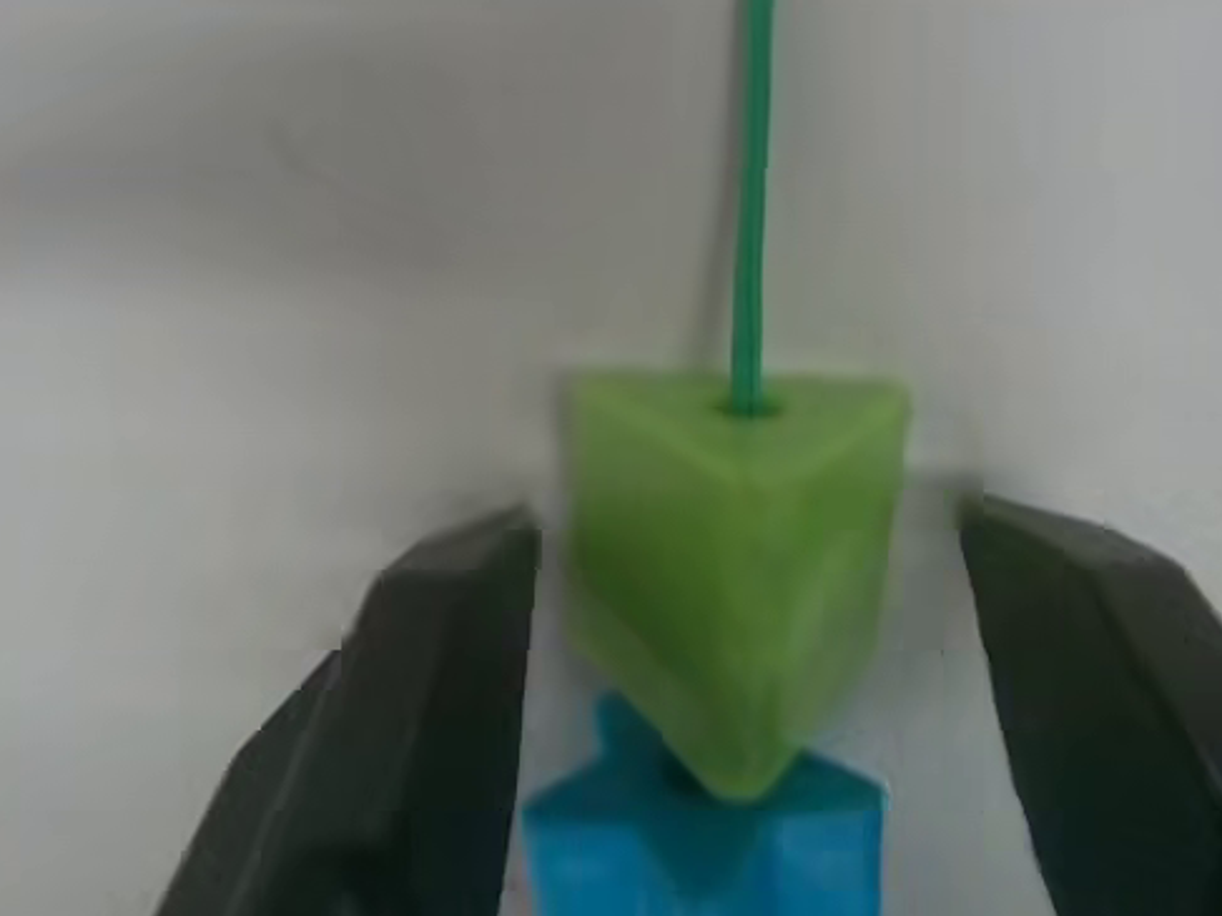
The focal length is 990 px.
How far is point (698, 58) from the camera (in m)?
0.09
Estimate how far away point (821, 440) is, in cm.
8.3
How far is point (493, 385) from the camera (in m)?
0.10
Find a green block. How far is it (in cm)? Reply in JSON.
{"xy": [731, 538], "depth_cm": 7.8}
